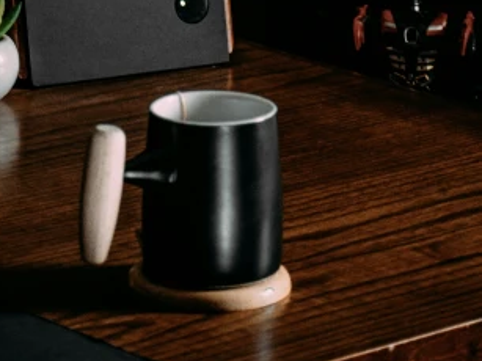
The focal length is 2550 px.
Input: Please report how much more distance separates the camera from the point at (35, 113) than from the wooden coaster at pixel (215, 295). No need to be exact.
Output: 37 centimeters.
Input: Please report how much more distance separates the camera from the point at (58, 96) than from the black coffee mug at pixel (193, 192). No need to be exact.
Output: 43 centimeters.
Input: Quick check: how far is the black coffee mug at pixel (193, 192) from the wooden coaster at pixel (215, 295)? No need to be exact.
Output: 7 centimeters.
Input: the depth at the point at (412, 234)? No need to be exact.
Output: 165 centimeters.
